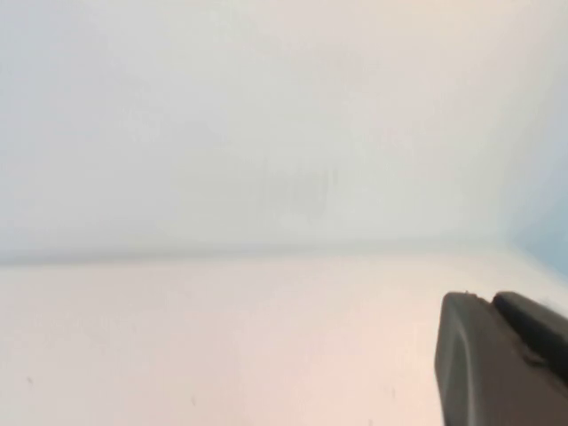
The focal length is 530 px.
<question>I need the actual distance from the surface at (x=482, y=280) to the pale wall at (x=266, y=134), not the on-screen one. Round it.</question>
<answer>38 cm or so.</answer>
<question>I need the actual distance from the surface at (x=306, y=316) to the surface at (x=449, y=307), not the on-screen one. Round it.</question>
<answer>57 cm or so.</answer>
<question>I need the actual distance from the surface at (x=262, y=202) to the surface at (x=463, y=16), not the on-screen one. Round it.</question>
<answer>35 cm or so.</answer>
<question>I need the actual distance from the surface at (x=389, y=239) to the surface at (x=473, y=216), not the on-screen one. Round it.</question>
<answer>15 cm or so.</answer>
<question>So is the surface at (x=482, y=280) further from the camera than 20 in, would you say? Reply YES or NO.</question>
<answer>YES</answer>
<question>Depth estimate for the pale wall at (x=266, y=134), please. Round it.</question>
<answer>Roughly 69 cm.</answer>
